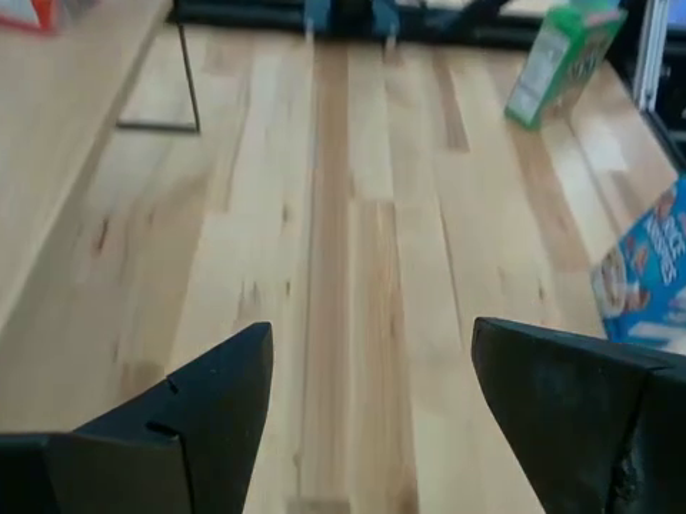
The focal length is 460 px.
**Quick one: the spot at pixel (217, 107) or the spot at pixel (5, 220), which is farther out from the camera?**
The spot at pixel (217, 107)

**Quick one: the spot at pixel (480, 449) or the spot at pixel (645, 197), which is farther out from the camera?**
The spot at pixel (645, 197)

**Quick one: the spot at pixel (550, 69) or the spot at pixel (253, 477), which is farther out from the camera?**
The spot at pixel (550, 69)

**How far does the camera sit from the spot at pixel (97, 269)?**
37.0 centimetres

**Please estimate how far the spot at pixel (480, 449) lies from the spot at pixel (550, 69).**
39.2 centimetres

